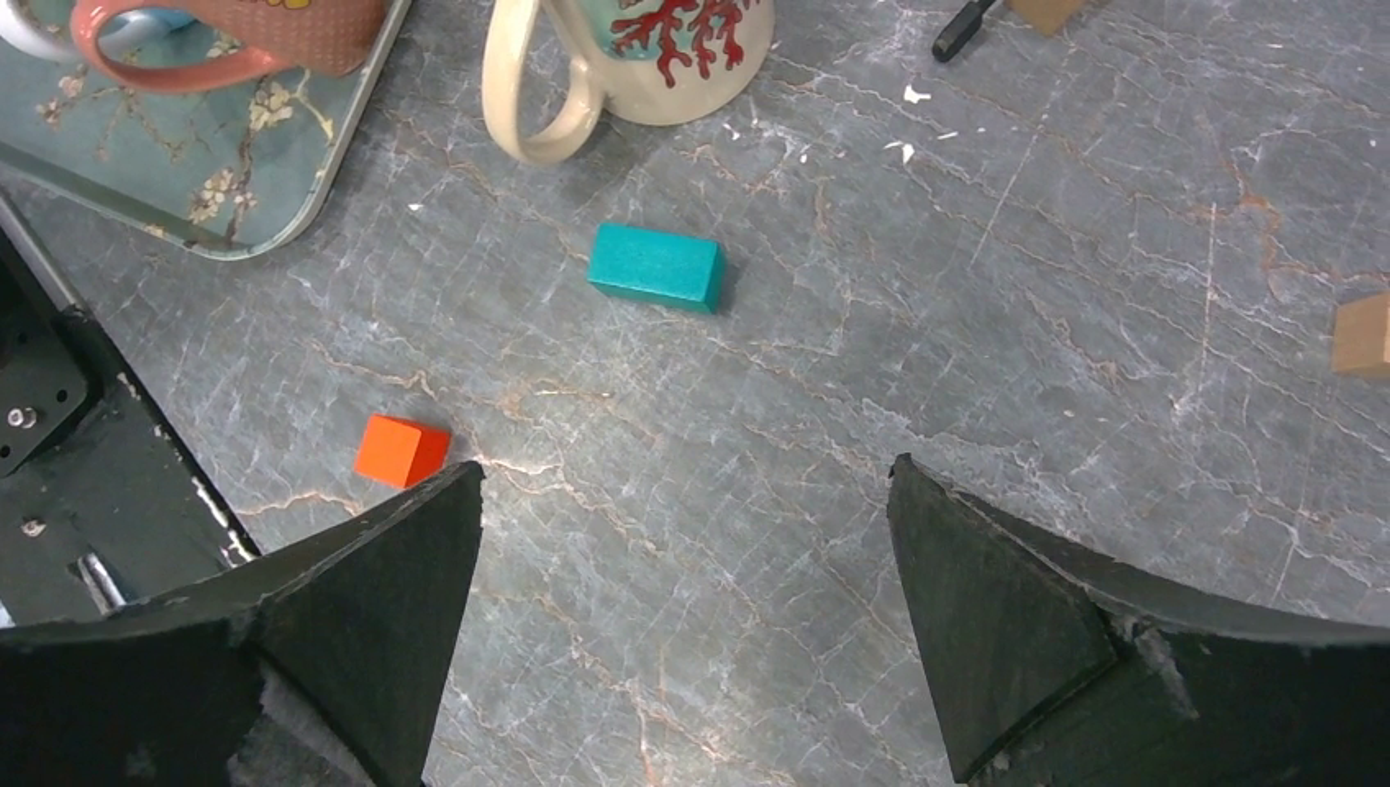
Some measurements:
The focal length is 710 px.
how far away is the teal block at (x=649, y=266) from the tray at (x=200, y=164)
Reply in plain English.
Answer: Going straight from the tray at (x=200, y=164) to the teal block at (x=649, y=266) covers 9.6 inches.
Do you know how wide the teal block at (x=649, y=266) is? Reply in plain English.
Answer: Side to side, the width of the teal block at (x=649, y=266) is about 1.1 inches.
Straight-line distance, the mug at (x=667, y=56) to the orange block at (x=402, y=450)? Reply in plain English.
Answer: The direct distance between the mug at (x=667, y=56) and the orange block at (x=402, y=450) works out to 7.4 inches.
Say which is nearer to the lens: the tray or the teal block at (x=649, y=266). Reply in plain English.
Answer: Looking at the tray and the teal block at (x=649, y=266), the camera sits closer to the teal block.
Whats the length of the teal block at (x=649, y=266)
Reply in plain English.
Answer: The span of the teal block at (x=649, y=266) along its longest direction is 2.1 inches.
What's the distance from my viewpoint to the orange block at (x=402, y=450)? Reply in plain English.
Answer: The distance between the camera and the orange block at (x=402, y=450) comes out to 11.4 inches.
